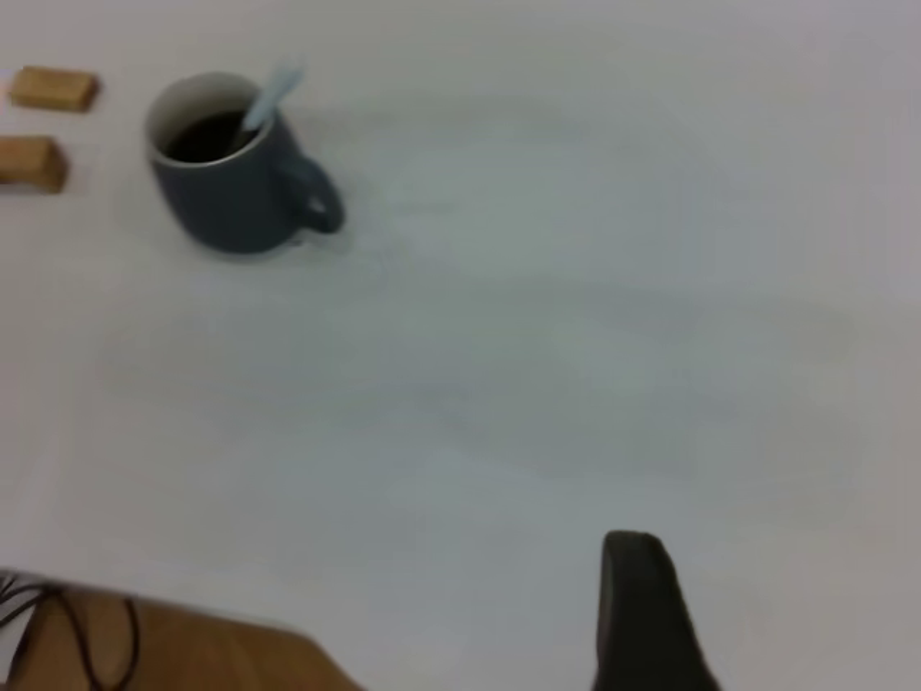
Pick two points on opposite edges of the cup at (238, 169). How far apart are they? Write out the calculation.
True span: about 8.6 cm
Edge pixels: (178, 218), (289, 130)
Span in the image = sqrt((289 - 178)^2 + (218 - 130)^2) = 142 px
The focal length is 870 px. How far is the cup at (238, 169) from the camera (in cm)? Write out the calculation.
Depth = focal length * true span / span in the image = 870 * 8.6 / 142 = 52.7 cm
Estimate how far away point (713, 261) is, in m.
0.54
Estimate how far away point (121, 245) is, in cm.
57.3
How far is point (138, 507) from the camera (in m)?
0.49
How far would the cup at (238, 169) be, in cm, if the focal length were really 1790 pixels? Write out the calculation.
Depth = focal length * true span / span in the image = 1790 * 8.6 / 142 = 108.4 cm
